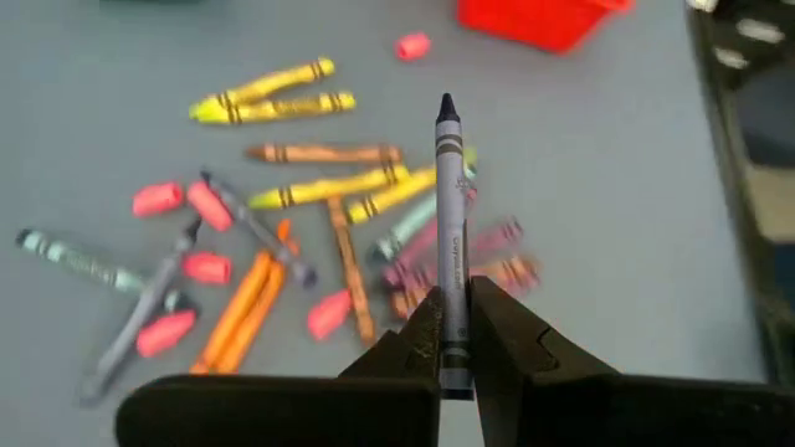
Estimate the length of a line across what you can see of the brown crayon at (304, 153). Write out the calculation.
True size ≈ 9.1 cm
Opposite edges: (245, 153), (401, 153)
Size in the image = 401 - 245 = 156 px
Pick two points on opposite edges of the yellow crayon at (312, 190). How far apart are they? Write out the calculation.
True size ≈ 9.0 cm
Opposite edges: (250, 205), (407, 170)
Size in the image = √((407 - 250)² + (205 - 170)²) = 161 px
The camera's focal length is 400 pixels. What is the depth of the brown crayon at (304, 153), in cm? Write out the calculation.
Distance from the camera = focal length × true size / size in the image = 400 × 9.1 / 156 = 23.3 cm
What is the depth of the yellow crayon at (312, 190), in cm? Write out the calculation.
Distance from the camera = focal length × true size / size in the image = 400 × 9.0 / 161 = 22.4 cm
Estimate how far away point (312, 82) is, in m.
0.259
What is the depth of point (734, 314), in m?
0.250
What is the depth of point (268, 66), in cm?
25.9
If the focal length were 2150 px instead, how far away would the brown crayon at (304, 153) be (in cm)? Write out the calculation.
Distance from the camera = focal length × true size / size in the image = 2150 × 9.1 / 156 = 125.4 cm
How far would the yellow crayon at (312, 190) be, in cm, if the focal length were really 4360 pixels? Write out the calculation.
Distance from the camera = focal length × true size / size in the image = 4360 × 9.0 / 161 = 243.7 cm
